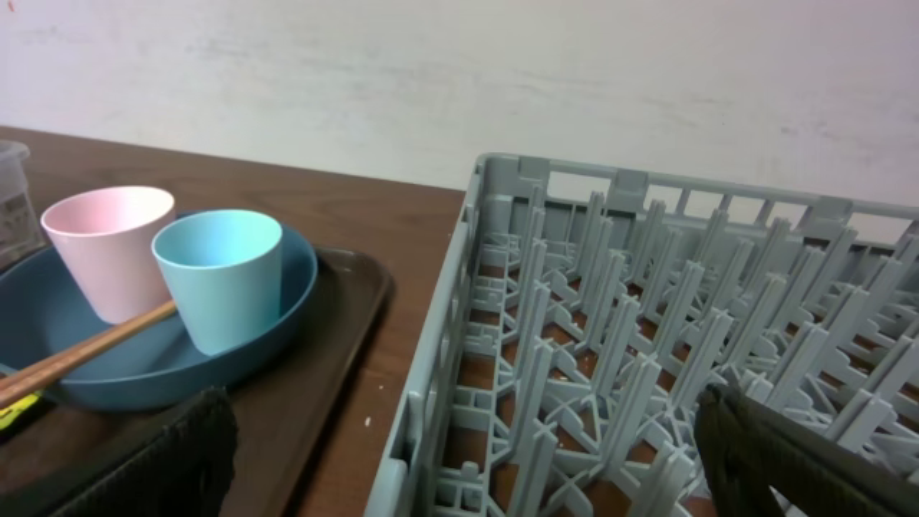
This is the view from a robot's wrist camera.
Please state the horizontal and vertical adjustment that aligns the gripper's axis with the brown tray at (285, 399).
111 millimeters left, 139 millimeters down
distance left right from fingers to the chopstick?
206 millimeters left
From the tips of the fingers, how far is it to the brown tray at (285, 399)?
241 millimeters
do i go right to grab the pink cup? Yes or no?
No
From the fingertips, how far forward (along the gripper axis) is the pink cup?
196 millimeters
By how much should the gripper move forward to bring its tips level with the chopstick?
107 millimeters
